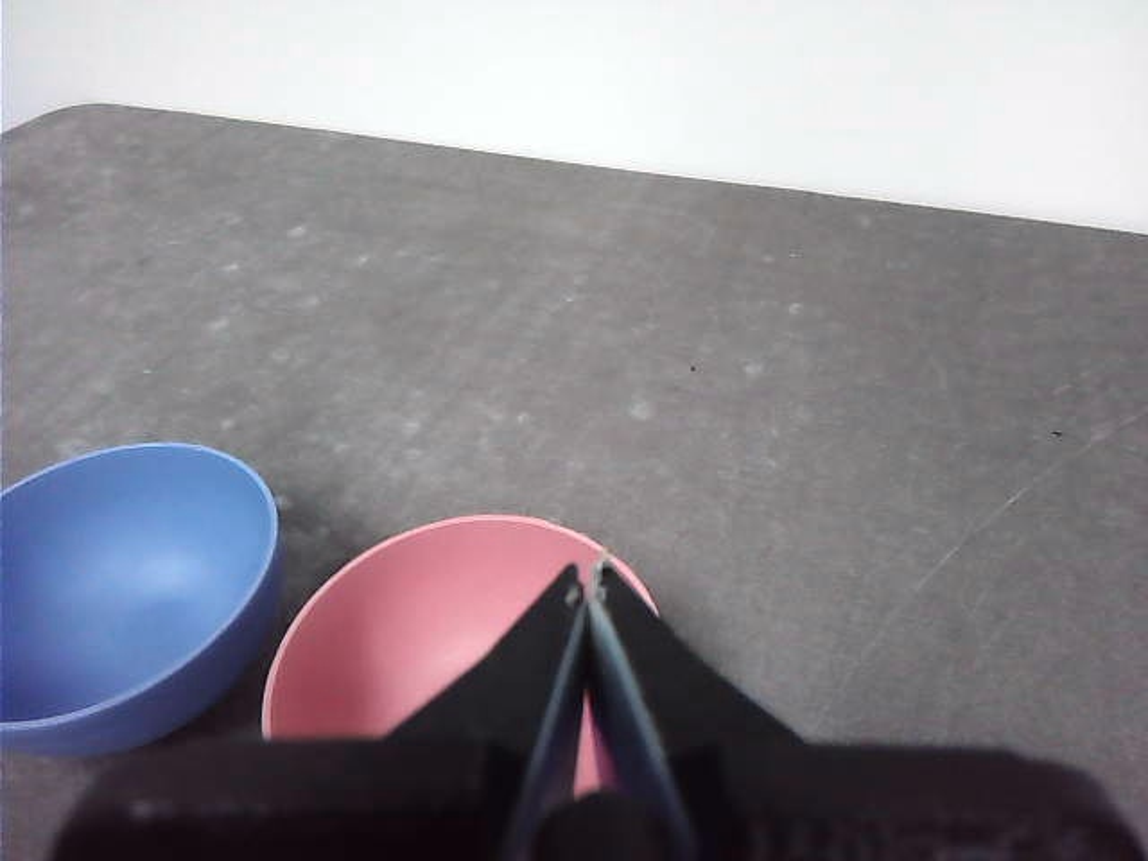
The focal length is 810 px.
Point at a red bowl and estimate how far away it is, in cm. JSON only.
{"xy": [413, 614], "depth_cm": 35.9}
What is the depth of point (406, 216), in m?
0.710
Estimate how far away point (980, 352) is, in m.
0.556
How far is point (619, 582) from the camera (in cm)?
12.2
